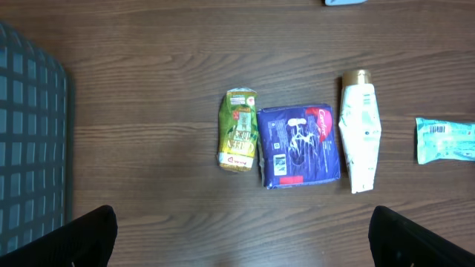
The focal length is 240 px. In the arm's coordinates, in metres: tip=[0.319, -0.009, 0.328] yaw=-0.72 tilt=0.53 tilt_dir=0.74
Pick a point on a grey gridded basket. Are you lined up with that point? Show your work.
Grey gridded basket: pixel (37, 93)
Where the gripper would land: (226, 167)
Error right in the picture ≈ -0.250 m
Error up in the picture ≈ 0.099 m
Picture right, in the arm's axes = (cos(yaw), sin(yaw)) = (cos(-0.72), sin(-0.72)) = (0.752, -0.659)
Picture up, in the arm's axes = (-sin(yaw), cos(yaw)) = (0.659, 0.752)
Move = error right · picture right + error up · picture up = -0.250 · (0.752, -0.659) + 0.099 · (0.659, 0.752) = (-0.123, 0.239) m
Target = tip + move = (0.319, -0.009) + (-0.123, 0.239) = (0.196, 0.230) m
Distance to move = √((-0.123)² + 0.239²) = 0.269 m
Lined up (within 0.02 m)? 0.269 ≥ 0.02, so no
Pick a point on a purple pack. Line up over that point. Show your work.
Purple pack: pixel (299, 162)
Where the gripper would land: (226, 167)
Error right in the picture ≈ 0.113 m
Error up in the picture ≈ 0.010 m
Picture right, in the arm's axes = (cos(yaw), sin(yaw)) = (cos(-0.72), sin(-0.72)) = (0.752, -0.659)
Picture up, in the arm's axes = (-sin(yaw), cos(yaw)) = (0.659, 0.752)
Move = error right · picture right + error up · picture up = 0.113 · (0.752, -0.659) + 0.010 · (0.659, 0.752) = (0.092, -0.067) m
Target = tip + move = (0.319, -0.009) + (0.092, -0.067) = (0.411, -0.076) m
Distance to move = √(0.092² + (-0.067)²) = 0.114 m
Lined up already (within 0.02 m)? 0.114 ≥ 0.02, so no
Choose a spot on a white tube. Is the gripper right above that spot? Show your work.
White tube: pixel (360, 123)
Where the gripper would land: (226, 167)
Error right in the picture ≈ 0.230 m
Error up in the picture ≈ 0.076 m
Picture right, in the arm's axes = (cos(yaw), sin(yaw)) = (cos(-0.72), sin(-0.72)) = (0.752, -0.659)
Picture up, in the arm's axes = (-sin(yaw), cos(yaw)) = (0.659, 0.752)
Move = error right · picture right + error up · picture up = 0.230 · (0.752, -0.659) + 0.076 · (0.659, 0.752) = (0.223, -0.094) m
Target = tip + move = (0.319, -0.009) + (0.223, -0.094) = (0.542, -0.103) m
Distance to move = √(0.223² + (-0.094)²) = 0.242 m
Lined up (within 0.02 m)? 0.242 ≥ 0.02, so no
